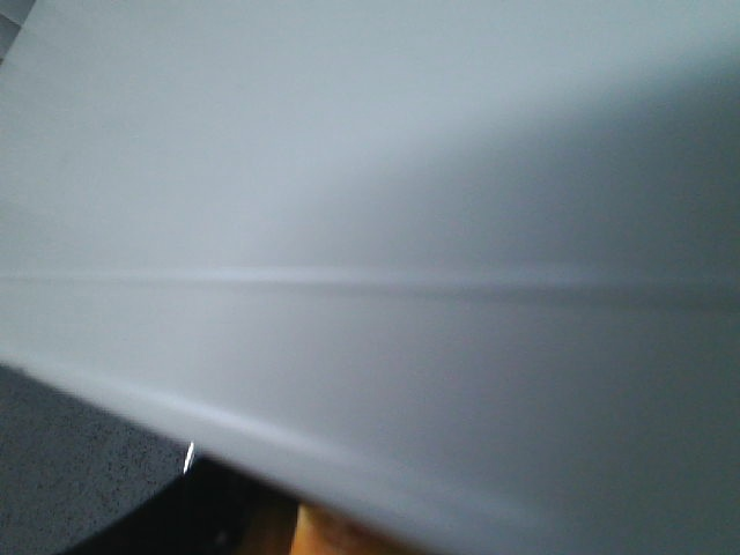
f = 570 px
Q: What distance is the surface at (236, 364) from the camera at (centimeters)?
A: About 10.9 centimeters.
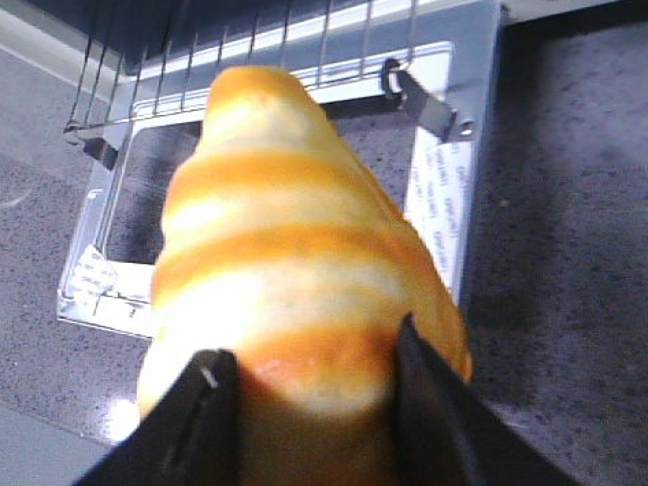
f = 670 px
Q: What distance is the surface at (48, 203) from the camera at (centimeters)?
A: About 54.2 centimeters.
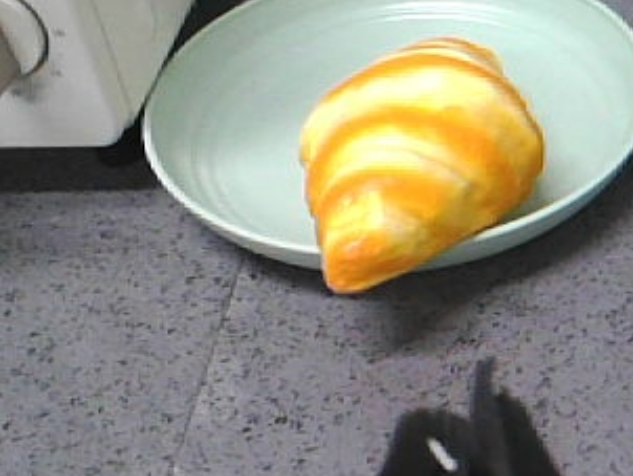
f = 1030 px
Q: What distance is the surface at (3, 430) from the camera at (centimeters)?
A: About 33.8 centimeters.
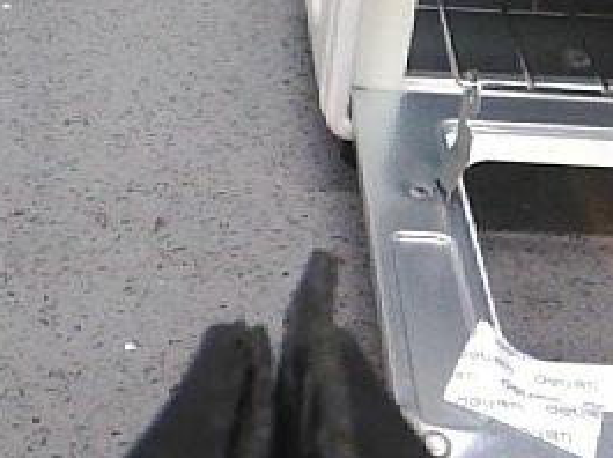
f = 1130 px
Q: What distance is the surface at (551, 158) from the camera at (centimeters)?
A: About 37.1 centimeters.
